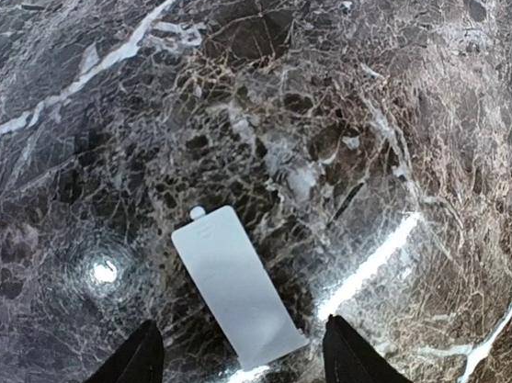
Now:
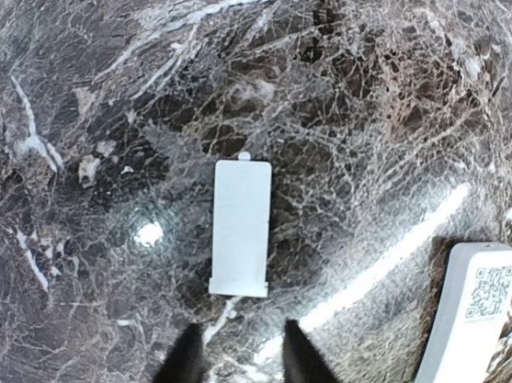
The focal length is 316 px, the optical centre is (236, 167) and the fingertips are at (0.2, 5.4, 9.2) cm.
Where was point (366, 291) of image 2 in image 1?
out of view
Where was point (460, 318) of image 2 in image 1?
out of view
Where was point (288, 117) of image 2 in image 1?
[52, 265]
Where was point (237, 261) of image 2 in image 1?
out of view
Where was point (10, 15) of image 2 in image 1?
out of view
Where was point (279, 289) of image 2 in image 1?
out of view
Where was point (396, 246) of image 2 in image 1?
out of view
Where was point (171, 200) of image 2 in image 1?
out of view
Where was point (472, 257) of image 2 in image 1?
out of view
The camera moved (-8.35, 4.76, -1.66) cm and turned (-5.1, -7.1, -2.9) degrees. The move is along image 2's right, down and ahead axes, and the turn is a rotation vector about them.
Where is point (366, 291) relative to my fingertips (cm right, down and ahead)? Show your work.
Same point in image 1: out of view, so can't triangulate
Estimated depth ≈ 13.3 cm
Right of the camera ≈ 6.1 cm
Down from the camera ≈ 5.9 cm
From the fingertips = (right, down, depth) − fingertips = (6.1, 5.9, 13.3) − (0.2, 5.4, 9.2) = (5.9, 0.5, 4.1) cm
Would closing now pinch that exact spot? no
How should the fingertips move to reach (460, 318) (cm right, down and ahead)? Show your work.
Same point in image 1: out of view, so can't triangulate
Estimated depth ≈ 10.7 cm
Right of the camera ≈ 10.2 cm
Down from the camera ≈ 6.9 cm
From the fingertips = (right, down, depth) − fingertips = (10.2, 6.9, 10.7) − (0.2, 5.4, 9.2) = (10.0, 1.5, 1.5) cm
Would closing now pinch that exact spot? no
